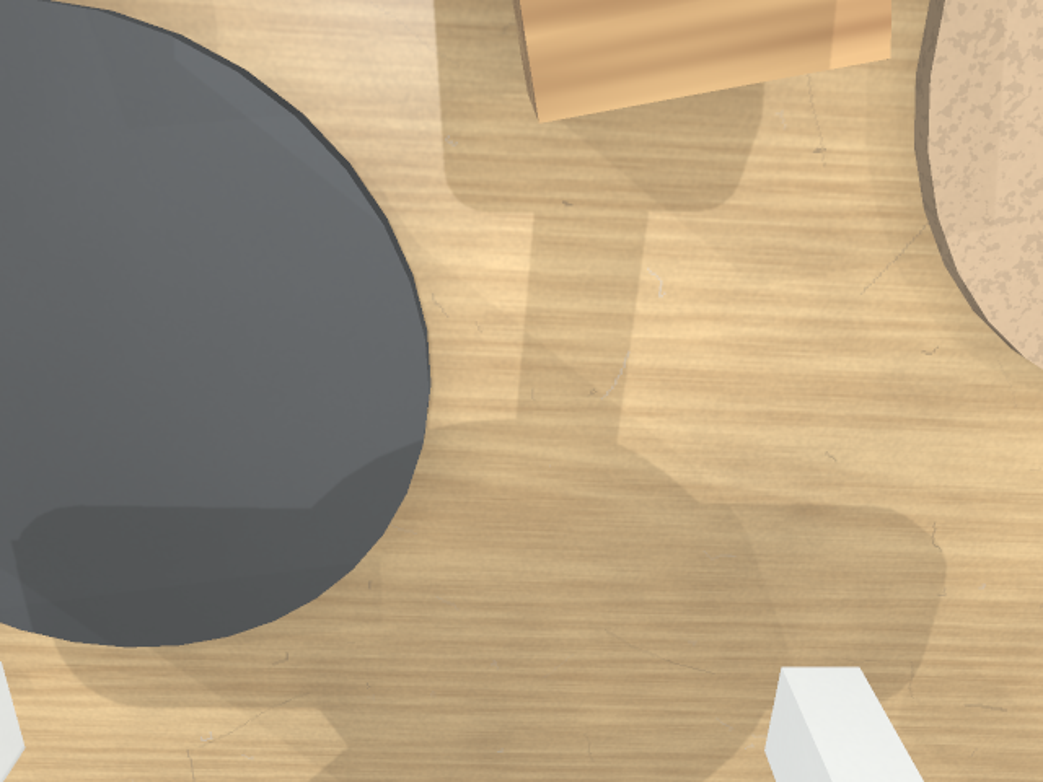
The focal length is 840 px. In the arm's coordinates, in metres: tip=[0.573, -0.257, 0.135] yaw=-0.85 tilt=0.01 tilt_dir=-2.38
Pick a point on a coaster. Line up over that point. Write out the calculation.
Coaster: pixel (186, 341)
Where the gripper would land: (424, 533)
Error right in the image ≈ -0.033 m
Error up in the image ≈ 0.034 m
Image right, in the arm's axes = (cos(yaw), sin(yaw)) = (cos(-0.85), sin(-0.85)) = (0.660, -0.751)
Image up, in the arm's axes = (-sin(yaw), cos(yaw)) = (0.751, 0.660)
Move = error right × image right + error up × image up = -0.033 × (0.660, -0.751) + 0.034 × (0.751, 0.660) = (0.004, 0.047) m
New position = tip + move = (0.573, -0.257) + (0.004, 0.047) = (0.577, -0.210) m
Length of the move = √(0.004² + 0.047²) = 0.047 m
Lined up before moving (within 0.02 m)? 0.047 ≥ 0.02, so no
